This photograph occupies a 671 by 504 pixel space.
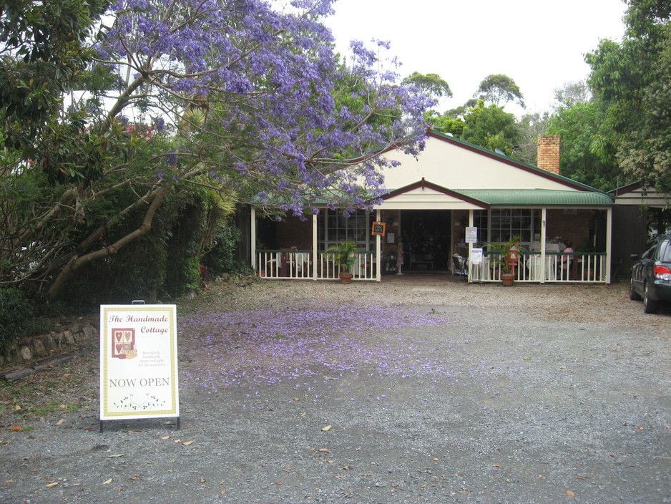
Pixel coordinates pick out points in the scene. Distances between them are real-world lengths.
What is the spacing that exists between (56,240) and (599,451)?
7.55 m

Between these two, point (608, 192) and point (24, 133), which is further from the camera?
point (608, 192)

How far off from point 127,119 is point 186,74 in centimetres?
183

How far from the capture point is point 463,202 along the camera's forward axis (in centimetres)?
1655

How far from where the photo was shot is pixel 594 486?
161 inches

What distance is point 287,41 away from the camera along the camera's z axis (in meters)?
8.16

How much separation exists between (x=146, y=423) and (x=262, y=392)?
1338mm

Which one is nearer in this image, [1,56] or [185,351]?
[1,56]

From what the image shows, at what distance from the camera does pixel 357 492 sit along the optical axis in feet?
13.1

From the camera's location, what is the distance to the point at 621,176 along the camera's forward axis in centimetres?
2159

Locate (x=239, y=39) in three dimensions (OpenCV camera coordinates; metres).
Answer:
(-1.34, -2.95, 8.15)

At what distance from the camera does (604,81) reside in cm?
1552

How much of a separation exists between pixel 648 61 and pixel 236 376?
13.7 meters

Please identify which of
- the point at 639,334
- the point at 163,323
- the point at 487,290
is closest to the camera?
the point at 163,323

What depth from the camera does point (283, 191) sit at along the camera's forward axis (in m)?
9.69

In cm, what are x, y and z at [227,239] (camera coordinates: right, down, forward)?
(-297, -35, 1620)

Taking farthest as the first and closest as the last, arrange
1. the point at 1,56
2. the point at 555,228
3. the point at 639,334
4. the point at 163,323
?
the point at 555,228 → the point at 639,334 → the point at 1,56 → the point at 163,323

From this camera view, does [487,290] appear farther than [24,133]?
Yes

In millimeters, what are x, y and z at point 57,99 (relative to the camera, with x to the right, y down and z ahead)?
(-2964, -1629, 6258)

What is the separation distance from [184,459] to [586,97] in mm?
51706

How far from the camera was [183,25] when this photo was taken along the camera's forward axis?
768 centimetres

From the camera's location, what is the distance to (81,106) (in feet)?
27.0

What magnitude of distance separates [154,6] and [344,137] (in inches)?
128
